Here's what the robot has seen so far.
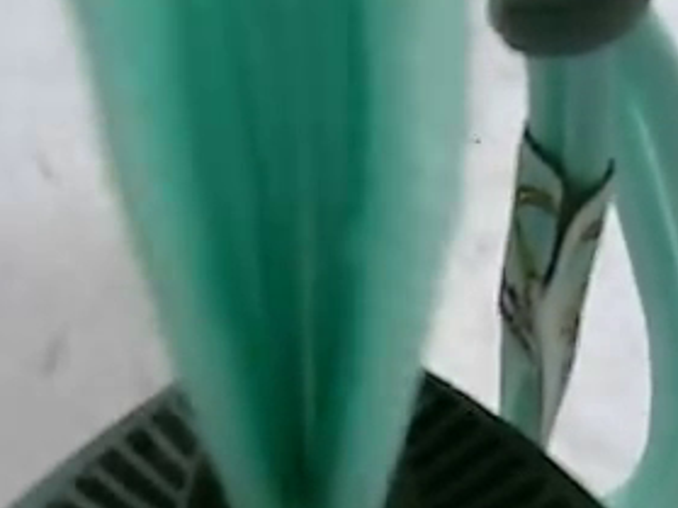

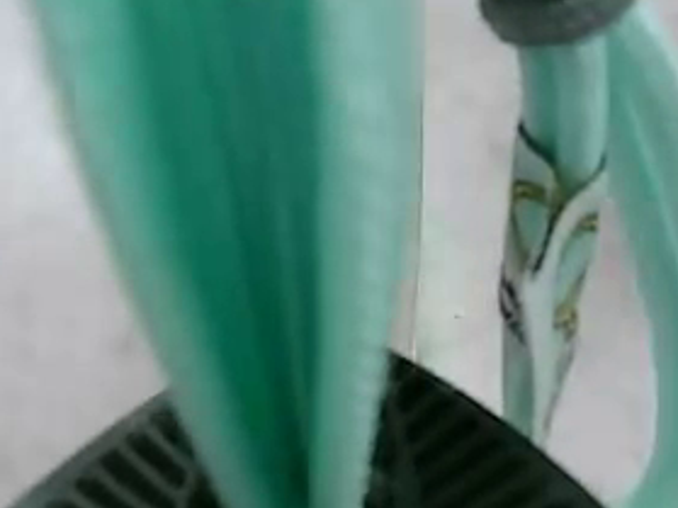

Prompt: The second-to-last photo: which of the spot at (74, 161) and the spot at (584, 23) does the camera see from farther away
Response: the spot at (74, 161)

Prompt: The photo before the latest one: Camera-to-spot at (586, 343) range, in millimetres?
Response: 252 millimetres

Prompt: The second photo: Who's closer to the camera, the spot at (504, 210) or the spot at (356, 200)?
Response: the spot at (356, 200)

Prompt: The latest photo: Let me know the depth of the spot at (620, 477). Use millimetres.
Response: 241 millimetres

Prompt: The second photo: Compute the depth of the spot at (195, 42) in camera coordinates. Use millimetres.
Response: 97 millimetres

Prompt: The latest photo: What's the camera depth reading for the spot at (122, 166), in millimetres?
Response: 99 millimetres

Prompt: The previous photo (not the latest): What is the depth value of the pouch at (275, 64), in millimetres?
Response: 97 millimetres

